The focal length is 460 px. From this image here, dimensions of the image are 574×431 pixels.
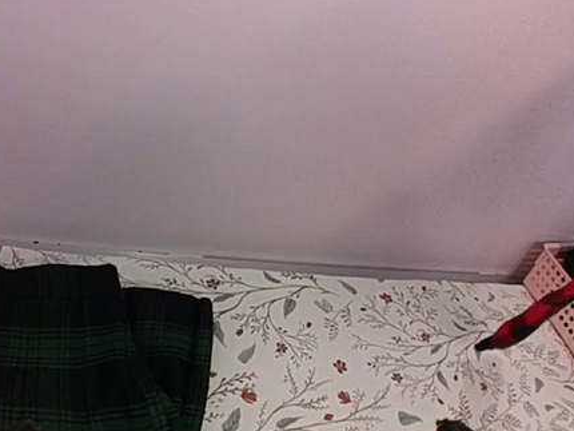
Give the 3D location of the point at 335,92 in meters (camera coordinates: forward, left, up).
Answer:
(0.455, -0.051, 0.125)

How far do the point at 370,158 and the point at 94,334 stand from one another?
1.155ft

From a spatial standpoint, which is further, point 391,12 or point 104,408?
point 391,12

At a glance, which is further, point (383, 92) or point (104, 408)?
point (383, 92)

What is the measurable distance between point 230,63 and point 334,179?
0.628 feet

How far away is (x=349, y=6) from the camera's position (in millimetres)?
394

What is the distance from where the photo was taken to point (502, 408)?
51.5cm

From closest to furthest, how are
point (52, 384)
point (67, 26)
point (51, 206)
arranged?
1. point (52, 384)
2. point (67, 26)
3. point (51, 206)

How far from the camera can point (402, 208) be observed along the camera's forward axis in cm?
59.1

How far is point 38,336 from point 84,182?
180mm

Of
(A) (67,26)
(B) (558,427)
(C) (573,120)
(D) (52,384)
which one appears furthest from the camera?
(C) (573,120)

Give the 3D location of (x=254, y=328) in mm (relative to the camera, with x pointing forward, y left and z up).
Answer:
(490, 35, -125)

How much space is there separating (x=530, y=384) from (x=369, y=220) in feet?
1.12

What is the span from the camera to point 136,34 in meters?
0.36

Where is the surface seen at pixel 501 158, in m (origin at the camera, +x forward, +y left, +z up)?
(0.574, -0.293, 0.078)

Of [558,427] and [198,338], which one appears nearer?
[198,338]

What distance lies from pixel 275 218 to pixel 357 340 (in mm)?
178

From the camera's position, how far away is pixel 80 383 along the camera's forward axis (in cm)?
32.6

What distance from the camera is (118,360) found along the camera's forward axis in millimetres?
349

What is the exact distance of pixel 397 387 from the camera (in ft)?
1.61

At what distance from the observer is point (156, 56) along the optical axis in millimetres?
384

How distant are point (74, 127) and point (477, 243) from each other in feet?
1.97

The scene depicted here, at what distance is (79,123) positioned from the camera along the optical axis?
406 millimetres
